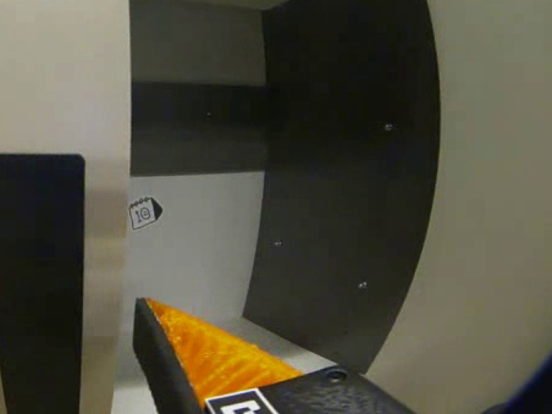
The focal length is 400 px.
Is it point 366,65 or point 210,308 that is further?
point 210,308

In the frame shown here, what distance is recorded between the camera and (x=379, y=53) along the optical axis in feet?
1.045

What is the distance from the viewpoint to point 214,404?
0.083m

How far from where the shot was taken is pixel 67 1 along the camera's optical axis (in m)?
0.119

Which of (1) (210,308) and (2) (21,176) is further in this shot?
(1) (210,308)

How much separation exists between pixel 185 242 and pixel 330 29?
1.062ft

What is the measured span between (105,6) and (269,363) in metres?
0.162

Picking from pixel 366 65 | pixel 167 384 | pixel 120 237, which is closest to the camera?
pixel 167 384

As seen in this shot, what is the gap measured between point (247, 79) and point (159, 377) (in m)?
0.437

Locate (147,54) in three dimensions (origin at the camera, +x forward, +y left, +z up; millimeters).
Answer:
(396, 137, 198)

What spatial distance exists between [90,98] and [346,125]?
0.282m

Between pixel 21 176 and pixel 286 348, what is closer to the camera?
pixel 21 176

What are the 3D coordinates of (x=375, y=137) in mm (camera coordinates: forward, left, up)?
(345, -94, 63)

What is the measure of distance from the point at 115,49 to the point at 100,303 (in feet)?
0.413

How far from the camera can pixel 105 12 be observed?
0.130 meters

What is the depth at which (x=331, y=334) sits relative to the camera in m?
0.401

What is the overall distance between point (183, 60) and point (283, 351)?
403mm

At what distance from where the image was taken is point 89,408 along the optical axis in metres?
0.174

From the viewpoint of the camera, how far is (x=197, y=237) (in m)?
0.489

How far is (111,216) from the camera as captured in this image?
150 mm

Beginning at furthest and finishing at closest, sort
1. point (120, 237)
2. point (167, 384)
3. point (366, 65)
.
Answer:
point (366, 65) → point (120, 237) → point (167, 384)

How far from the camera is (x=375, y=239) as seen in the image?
0.353 m

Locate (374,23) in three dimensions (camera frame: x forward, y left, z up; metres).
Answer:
(0.314, -0.106, 0.167)
